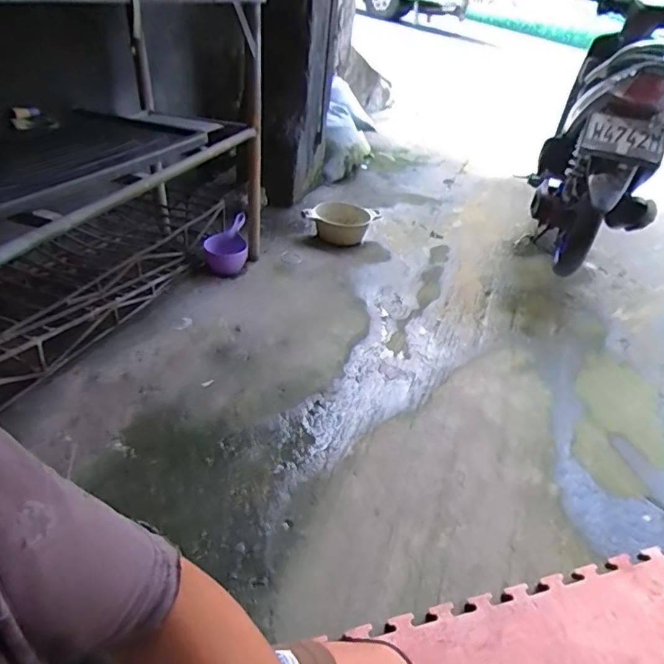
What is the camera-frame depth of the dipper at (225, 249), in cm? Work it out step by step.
Opposite edges: (237, 214), (237, 275)
Actual size parallel to the image plane ≈ 23.0 cm
Size in the image = 275 - 214 = 61 px
Focal length ≈ 480 px
Distance = focal length * actual size / size in the image = 480 * 23.0 / 61 = 181.0 cm
